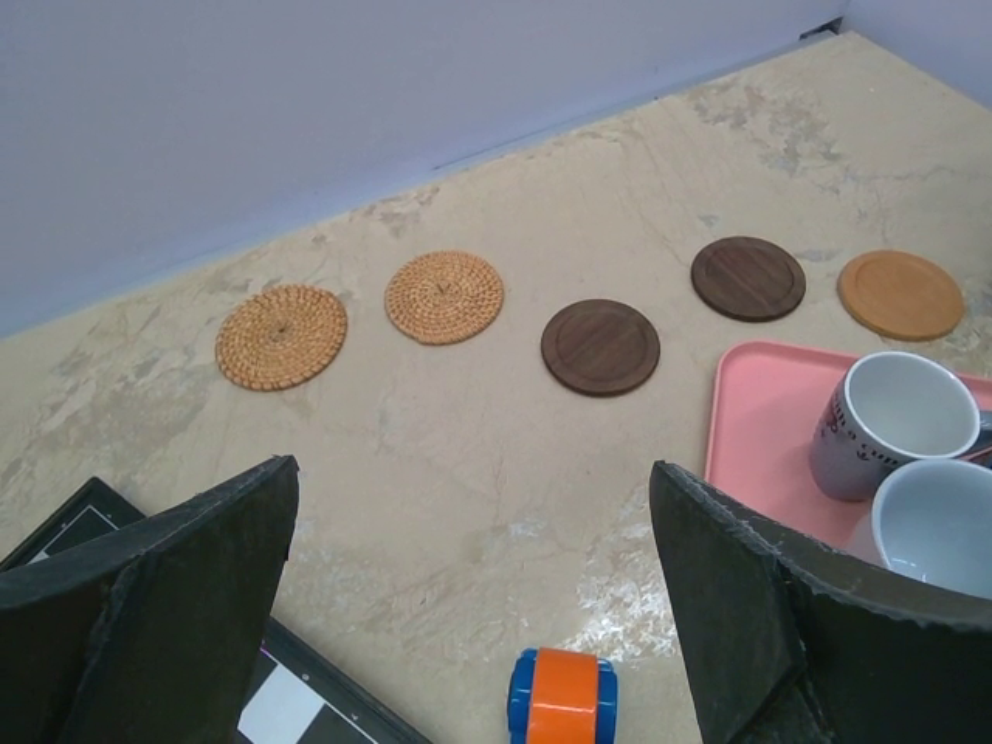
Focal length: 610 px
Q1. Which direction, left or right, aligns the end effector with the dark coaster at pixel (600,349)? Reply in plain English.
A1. Relative to the gripper, the dark coaster at pixel (600,349) is on the right.

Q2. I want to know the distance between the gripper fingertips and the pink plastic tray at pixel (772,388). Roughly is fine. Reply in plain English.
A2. The straight-line distance between the gripper tips and the pink plastic tray is 352 millimetres.

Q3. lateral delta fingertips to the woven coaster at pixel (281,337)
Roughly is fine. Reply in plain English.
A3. Relative to the jaws, the side-to-side position of the woven coaster at pixel (281,337) is 172 millimetres left.

